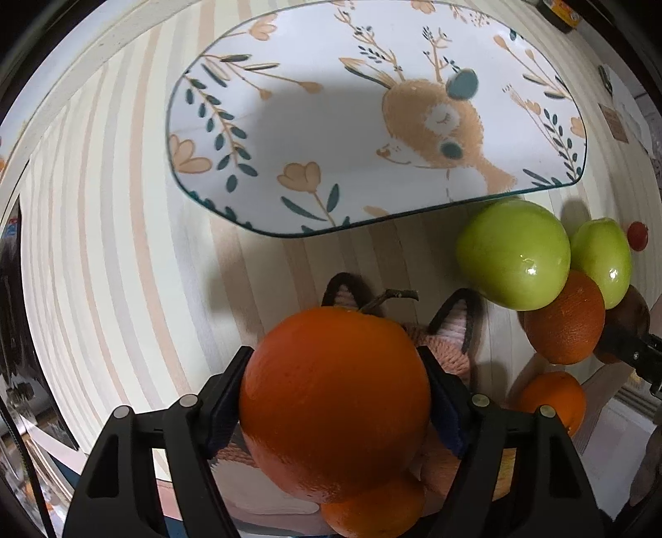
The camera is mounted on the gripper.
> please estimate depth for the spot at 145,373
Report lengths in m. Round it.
0.14 m or so.
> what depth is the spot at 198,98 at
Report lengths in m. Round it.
Maybe 0.10 m.
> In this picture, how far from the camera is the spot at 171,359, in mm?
134 mm or so.
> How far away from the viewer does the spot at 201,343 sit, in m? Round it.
About 0.13 m from the camera.
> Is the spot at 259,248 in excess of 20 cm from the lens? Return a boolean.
false
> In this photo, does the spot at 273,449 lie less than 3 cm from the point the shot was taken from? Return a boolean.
false
